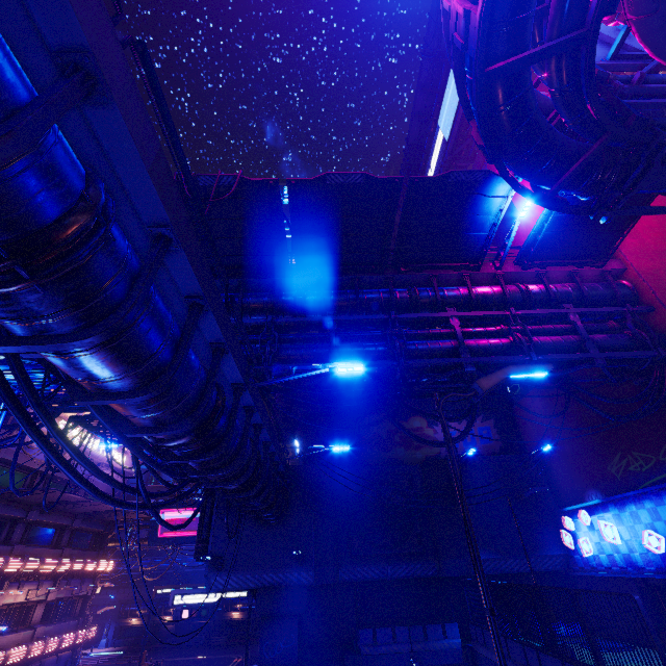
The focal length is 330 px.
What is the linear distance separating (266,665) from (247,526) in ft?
20.7

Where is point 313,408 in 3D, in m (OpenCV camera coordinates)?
(-1.47, 5.76, 25.44)

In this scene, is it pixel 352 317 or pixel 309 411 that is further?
pixel 309 411

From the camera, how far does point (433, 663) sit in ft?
53.0

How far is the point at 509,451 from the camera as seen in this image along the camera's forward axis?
24.2m

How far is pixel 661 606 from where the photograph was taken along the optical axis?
1480cm

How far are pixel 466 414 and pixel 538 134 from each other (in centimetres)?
915

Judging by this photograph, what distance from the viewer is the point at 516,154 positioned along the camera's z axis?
9.12 m

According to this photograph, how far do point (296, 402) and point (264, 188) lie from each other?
19.9m

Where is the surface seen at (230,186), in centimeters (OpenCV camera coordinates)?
(-358, -511, 1163)

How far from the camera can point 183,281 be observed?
18.7 ft

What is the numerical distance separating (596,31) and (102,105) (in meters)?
8.99

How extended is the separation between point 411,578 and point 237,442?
17017mm

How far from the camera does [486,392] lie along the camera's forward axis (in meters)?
5.27

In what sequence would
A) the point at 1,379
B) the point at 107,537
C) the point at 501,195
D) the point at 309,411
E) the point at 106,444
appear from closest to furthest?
1. the point at 1,379
2. the point at 106,444
3. the point at 501,195
4. the point at 309,411
5. the point at 107,537

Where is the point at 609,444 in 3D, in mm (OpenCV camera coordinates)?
(13703, 5548, 16516)

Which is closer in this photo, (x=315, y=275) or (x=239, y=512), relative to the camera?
(x=315, y=275)

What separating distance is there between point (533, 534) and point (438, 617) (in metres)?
7.15

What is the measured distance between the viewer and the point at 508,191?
1234cm

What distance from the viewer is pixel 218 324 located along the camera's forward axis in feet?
22.1

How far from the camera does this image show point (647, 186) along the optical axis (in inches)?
376

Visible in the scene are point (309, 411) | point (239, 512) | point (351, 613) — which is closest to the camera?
point (239, 512)

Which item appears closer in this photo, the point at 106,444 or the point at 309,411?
the point at 106,444
